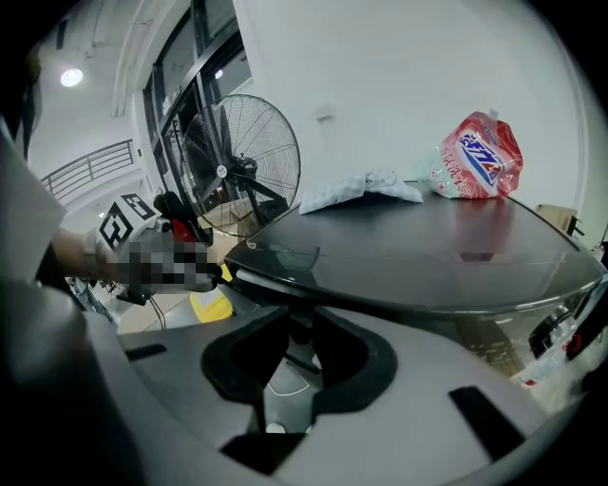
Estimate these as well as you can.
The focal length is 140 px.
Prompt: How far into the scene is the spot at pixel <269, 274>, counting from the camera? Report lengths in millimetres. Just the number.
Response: 157

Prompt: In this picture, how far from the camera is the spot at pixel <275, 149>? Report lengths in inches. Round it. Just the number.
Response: 24

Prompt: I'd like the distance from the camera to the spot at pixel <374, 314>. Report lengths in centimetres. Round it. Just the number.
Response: 10

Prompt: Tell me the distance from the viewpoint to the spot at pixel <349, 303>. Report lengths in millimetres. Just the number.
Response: 109

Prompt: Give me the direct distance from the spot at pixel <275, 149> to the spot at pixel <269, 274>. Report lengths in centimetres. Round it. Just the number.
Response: 67

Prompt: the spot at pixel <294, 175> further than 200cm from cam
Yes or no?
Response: No

